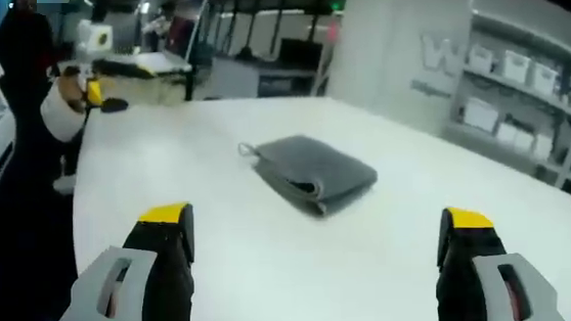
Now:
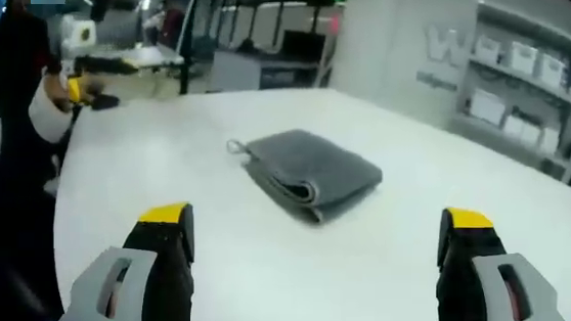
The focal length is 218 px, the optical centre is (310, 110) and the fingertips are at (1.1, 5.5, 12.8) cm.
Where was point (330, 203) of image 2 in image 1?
[333, 197]
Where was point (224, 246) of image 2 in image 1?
[229, 244]
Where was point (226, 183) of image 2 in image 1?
[236, 183]
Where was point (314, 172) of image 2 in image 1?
[318, 171]
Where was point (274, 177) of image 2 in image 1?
[283, 176]
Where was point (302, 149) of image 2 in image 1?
[307, 152]
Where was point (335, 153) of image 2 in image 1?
[335, 157]
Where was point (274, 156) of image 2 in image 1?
[284, 158]
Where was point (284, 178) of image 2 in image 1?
[293, 177]
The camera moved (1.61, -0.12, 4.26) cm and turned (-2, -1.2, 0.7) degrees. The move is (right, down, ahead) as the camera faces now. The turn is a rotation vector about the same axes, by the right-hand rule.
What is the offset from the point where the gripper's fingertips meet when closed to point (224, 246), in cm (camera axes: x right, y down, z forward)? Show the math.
Same point in image 1: (229, 244)
Lens distortion: too large to triangulate
Estimated depth ≈ 19.8 cm
Right of the camera ≈ -9.8 cm
Down from the camera ≈ 15.6 cm
From the fingertips = (right, down, depth) - fingertips = (-9.8, 15.6, 19.8) - (1.1, 5.5, 12.8) = (-10.9, 10.1, 7.0) cm
Between the fingers? no
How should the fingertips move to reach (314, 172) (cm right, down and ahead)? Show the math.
Same point in image 1: (318, 171)
Lens distortion: small
Corrected for the turn = (318, 171) rotated by (2, 1.2, -0.7) degrees = (323, 163)
Parallax in x = 323 - 314 = 9 px, too small to triangulate
Estimated depth ≈ 31.8 cm
Right of the camera ≈ 0.6 cm
Down from the camera ≈ 9.3 cm
From the fingertips = (right, down, depth) - fingertips = (0.6, 9.3, 31.8) - (1.1, 5.5, 12.8) = (-0.5, 3.8, 19.0) cm
Between the fingers? no
